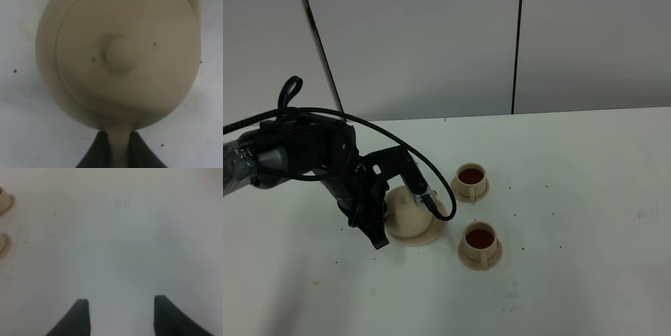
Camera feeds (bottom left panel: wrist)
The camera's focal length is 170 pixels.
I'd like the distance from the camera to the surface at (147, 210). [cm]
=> 48.7
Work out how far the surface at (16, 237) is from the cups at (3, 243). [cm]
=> 3.5
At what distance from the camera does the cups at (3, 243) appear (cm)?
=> 45.7
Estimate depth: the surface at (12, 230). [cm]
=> 49.6
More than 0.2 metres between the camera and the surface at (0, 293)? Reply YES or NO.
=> YES
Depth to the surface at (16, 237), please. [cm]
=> 47.8
